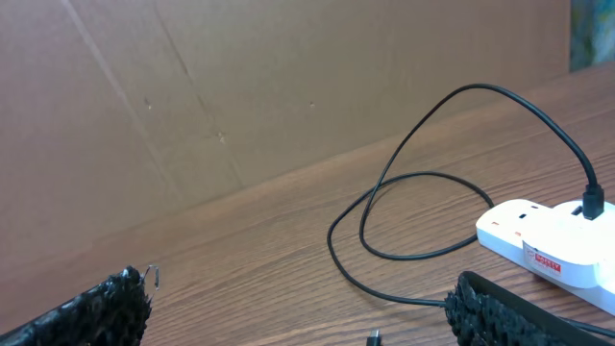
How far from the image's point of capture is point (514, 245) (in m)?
0.272

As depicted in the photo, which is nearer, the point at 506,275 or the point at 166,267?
the point at 506,275

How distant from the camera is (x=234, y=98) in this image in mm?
593

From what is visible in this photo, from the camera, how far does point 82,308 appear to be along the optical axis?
68mm

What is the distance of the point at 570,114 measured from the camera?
1.492 feet

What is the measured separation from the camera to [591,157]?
1.190 feet

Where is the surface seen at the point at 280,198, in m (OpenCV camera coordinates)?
(-0.044, 0.048, 0.561)

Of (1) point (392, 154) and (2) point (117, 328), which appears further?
(1) point (392, 154)

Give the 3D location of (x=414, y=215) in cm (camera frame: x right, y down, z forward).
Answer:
(13.7, 5.5, 38.9)

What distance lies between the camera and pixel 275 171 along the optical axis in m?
0.653

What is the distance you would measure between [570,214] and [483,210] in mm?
118

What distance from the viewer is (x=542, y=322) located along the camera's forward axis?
63 millimetres

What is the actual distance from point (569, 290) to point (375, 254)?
0.170 m

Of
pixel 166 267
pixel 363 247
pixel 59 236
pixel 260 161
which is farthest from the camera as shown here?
pixel 59 236

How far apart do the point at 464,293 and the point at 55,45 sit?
2.379 feet

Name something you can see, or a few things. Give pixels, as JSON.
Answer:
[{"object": "cable", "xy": [381, 185]}]

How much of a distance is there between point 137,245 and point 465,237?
1.892ft

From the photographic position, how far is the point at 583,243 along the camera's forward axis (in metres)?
0.216
